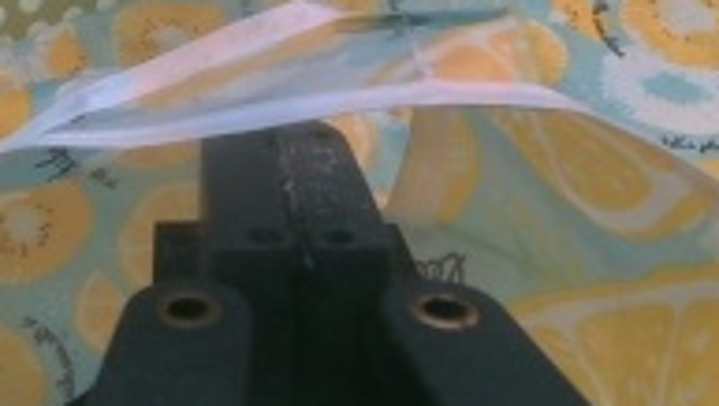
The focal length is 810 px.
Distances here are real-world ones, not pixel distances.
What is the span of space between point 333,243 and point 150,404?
3.0 centimetres

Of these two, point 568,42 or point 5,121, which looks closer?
point 5,121

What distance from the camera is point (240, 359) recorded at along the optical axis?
0.220 feet

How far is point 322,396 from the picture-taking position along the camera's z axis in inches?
3.39

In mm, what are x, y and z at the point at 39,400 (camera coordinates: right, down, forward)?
(-88, 55, 215)

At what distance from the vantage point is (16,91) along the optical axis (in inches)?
10.57

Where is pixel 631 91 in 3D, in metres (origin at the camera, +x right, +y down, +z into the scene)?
(0.093, -0.040, 0.308)

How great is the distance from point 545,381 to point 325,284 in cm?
2.4

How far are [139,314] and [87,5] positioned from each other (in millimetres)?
254

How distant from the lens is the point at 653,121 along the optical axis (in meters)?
0.300

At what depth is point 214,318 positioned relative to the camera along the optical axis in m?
0.071

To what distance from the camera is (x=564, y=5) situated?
0.332 m

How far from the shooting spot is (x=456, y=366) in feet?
0.225

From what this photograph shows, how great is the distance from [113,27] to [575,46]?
0.175 meters

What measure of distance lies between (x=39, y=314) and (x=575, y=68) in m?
0.208

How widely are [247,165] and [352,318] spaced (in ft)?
0.098

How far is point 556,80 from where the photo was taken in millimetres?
311

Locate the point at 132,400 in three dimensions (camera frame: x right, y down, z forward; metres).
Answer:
(-0.017, 0.015, 0.060)

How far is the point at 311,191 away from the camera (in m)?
0.096
